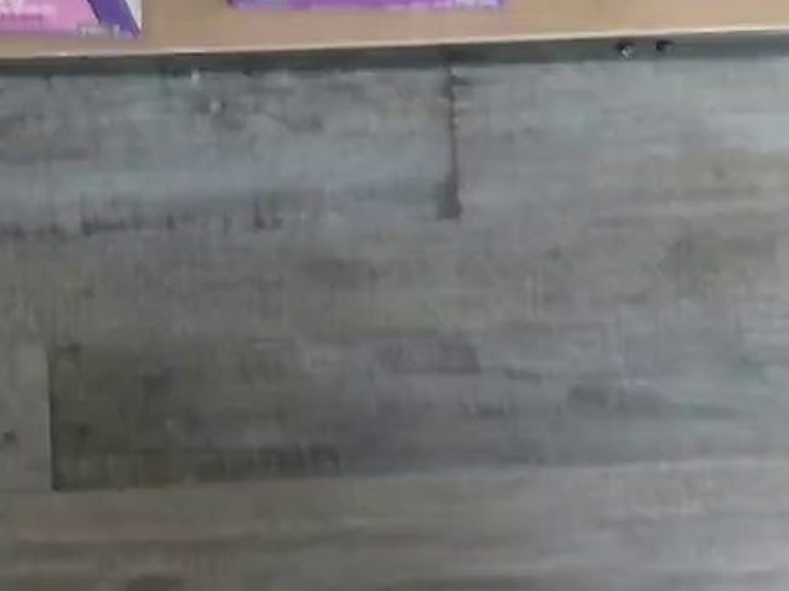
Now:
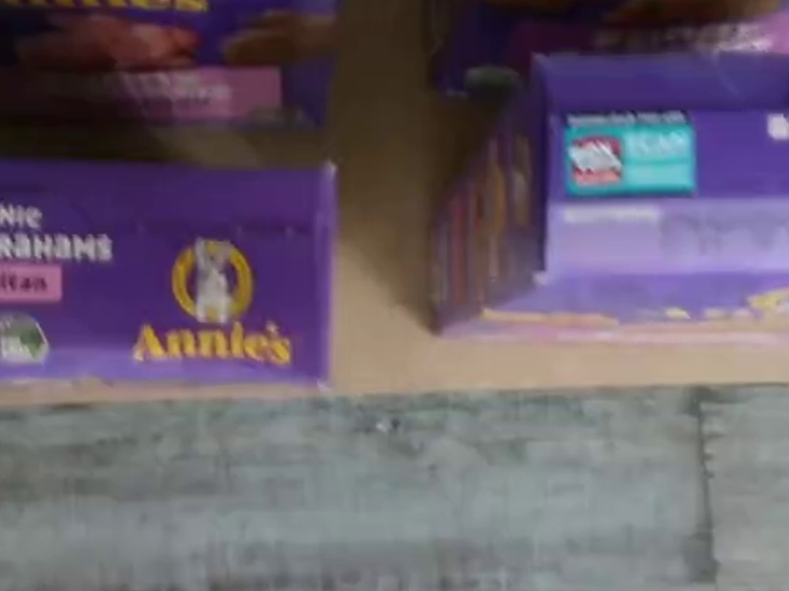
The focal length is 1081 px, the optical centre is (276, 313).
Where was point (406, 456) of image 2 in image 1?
[232, 129]
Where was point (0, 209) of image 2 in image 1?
out of view
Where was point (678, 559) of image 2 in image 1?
[432, 202]
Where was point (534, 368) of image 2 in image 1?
[306, 31]
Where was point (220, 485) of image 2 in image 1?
[90, 152]
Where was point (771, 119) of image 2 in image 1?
out of view
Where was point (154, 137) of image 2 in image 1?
out of view
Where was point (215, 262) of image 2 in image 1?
out of view
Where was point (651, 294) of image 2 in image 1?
out of view
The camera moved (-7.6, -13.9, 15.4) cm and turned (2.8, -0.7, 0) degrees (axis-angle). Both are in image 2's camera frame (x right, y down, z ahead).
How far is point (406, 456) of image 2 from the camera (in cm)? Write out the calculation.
Same point in image 1: (232, 129)
Lens distortion: small
Without the rotation = (232, 129) rotated by (-2.8, 0.7, 0) degrees = (245, 183)
Parallax in y = 183 − 456 = -273 px
Pixels from centre = 183 − 313 = -130 px
Depth = (focal length × move down − pixels from centre × move ahead) ÷ parallax = (1081 × (-13.9) − (-130) × 15.4) ÷ (-273) = (-15025.9 − (-2002)) ÷ (-273) = -13023.9 ÷ (-273) = 47.7 cm
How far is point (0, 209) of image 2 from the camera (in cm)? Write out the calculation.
Same point in image 1: out of view, so can't triangulate
Depth by eye ≈ 21.4 cm
